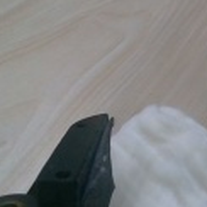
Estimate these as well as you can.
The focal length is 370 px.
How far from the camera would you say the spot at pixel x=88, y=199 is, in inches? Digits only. 3.0
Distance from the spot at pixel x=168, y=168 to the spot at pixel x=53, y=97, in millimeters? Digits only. 70
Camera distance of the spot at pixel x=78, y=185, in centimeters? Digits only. 7.2
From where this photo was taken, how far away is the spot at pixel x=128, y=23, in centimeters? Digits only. 23.8
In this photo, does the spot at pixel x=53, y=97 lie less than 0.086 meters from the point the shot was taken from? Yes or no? no
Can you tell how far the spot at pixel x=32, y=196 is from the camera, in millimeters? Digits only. 73
